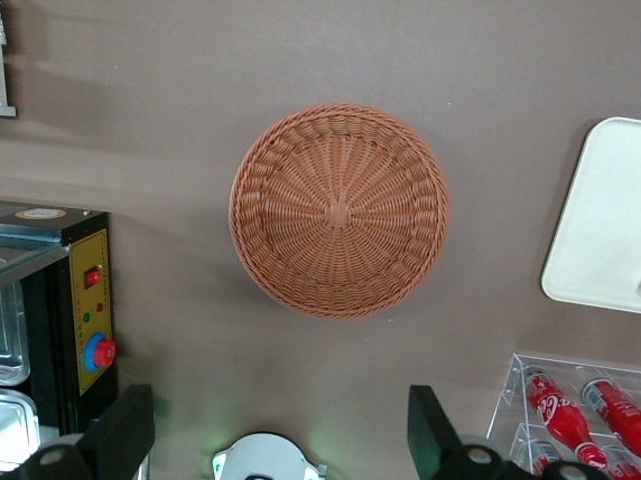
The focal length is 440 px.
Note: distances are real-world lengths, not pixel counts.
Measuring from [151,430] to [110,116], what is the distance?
577 mm

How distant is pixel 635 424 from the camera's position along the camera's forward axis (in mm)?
584

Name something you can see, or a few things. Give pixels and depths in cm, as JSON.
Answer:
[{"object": "empty basket", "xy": [338, 210], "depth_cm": 62.4}]

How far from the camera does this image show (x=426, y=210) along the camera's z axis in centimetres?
59.5

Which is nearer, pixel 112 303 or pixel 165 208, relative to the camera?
pixel 165 208

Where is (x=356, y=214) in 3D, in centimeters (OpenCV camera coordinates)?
(5.2, -3.6, 62.4)

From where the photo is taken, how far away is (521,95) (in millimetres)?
582

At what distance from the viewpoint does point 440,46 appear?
571 mm

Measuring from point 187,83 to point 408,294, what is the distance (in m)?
0.421

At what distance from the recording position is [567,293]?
647 millimetres

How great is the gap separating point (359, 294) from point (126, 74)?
448 millimetres

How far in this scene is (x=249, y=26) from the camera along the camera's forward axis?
57.6 cm

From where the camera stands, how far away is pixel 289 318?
68.4 centimetres

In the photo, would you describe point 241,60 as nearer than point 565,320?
Yes

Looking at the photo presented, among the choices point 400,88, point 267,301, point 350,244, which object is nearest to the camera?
point 400,88

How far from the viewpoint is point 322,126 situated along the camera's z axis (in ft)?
1.889

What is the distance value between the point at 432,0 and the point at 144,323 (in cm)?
63.1

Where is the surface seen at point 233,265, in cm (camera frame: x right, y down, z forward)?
(-13.3, 4.0, 66.5)
